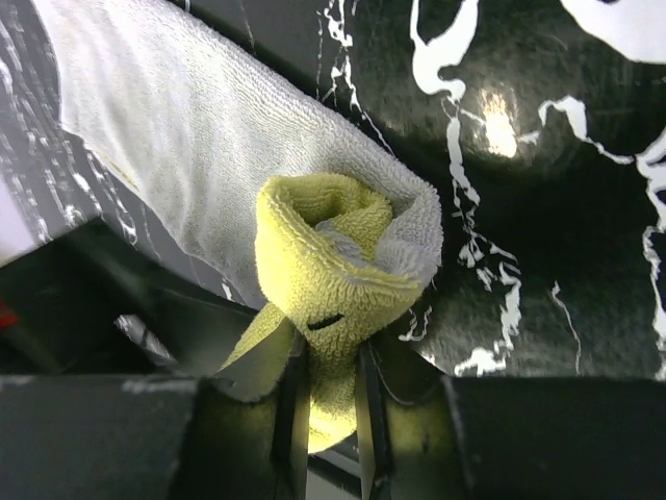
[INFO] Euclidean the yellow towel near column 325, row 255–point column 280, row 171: 75mm
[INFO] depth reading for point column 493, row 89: 107mm
